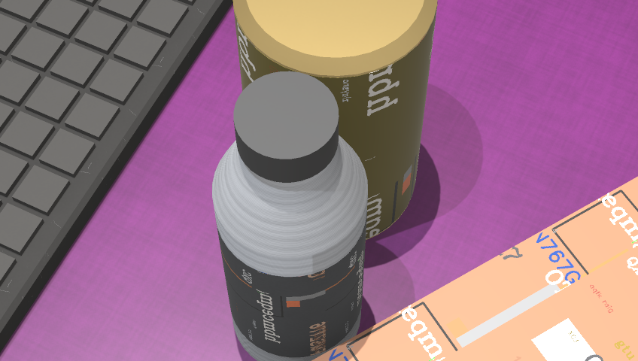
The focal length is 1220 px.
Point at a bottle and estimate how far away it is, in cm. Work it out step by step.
Position in the image: (291, 220)
Opposite edges: (215, 216), (366, 216)
Span in the image = 366 - 215 = 151 px
Real span ~ 4.7 cm
Distance from the camera = focal length * real span / span in the image = 1220 * 4.7 / 151 = 38.0 cm
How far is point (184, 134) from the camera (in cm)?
50.6
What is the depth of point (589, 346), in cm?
43.6
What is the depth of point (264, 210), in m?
0.362
